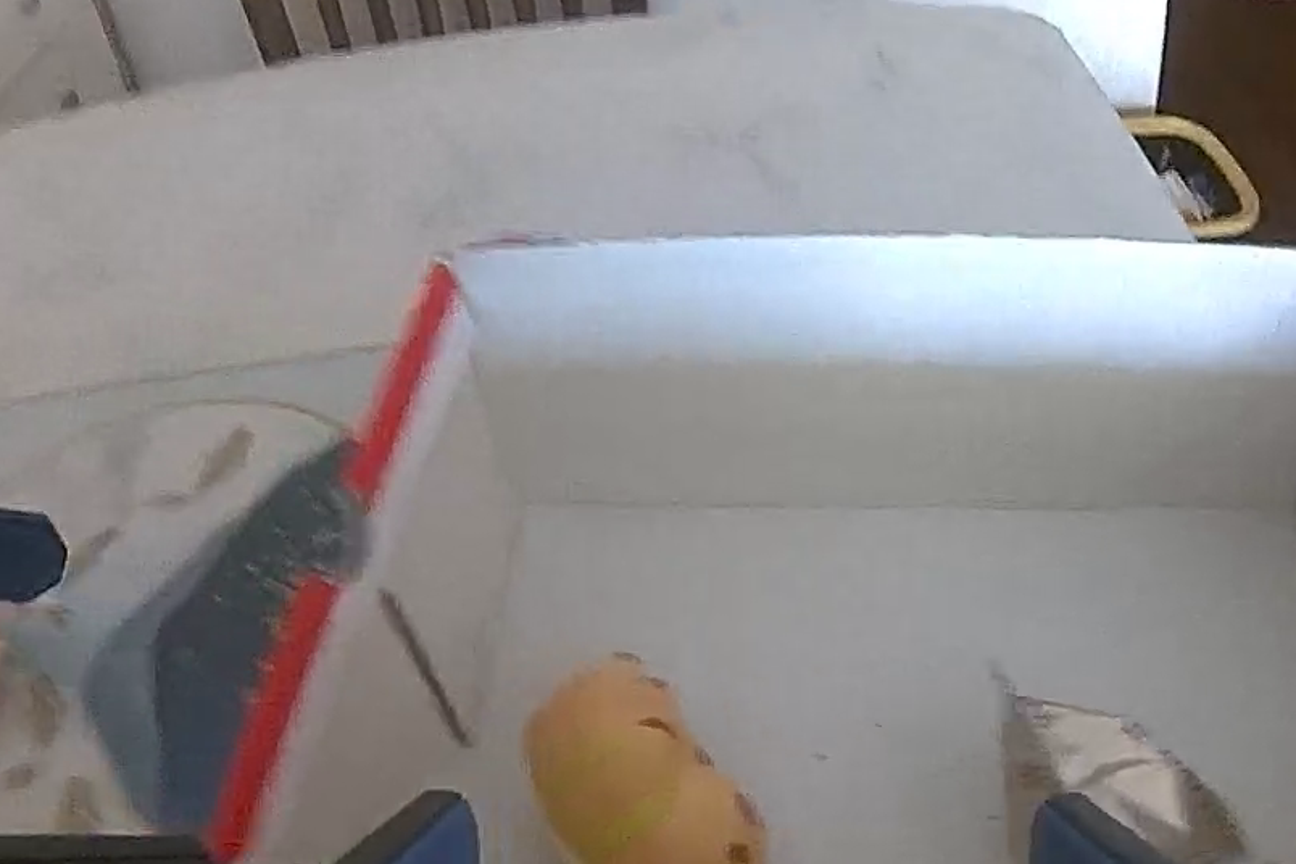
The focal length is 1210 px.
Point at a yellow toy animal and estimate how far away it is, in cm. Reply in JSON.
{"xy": [650, 821], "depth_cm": 28.5}
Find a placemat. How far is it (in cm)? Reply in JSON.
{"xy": [174, 498], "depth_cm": 44.1}
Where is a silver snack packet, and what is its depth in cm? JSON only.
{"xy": [1125, 772], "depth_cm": 27.5}
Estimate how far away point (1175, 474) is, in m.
0.37
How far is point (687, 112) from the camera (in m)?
0.59
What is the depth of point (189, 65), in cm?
130.2
